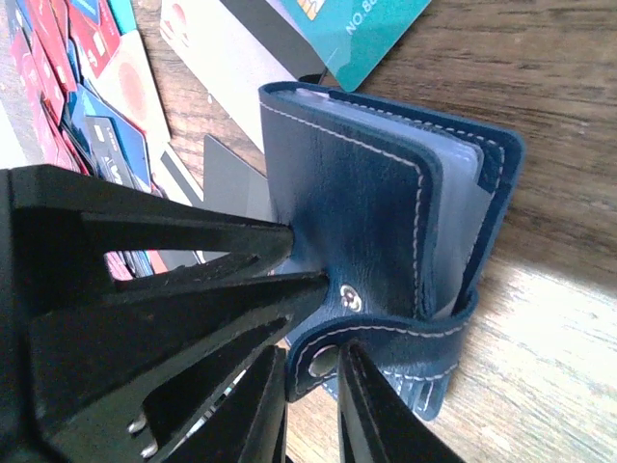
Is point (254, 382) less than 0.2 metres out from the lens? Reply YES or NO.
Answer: YES
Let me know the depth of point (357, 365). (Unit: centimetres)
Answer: 8.0 centimetres
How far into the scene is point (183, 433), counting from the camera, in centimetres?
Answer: 10.6 centimetres
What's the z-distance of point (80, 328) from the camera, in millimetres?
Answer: 69 millimetres
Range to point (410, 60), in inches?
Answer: 3.7 inches
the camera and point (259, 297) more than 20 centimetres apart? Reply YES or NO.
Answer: NO
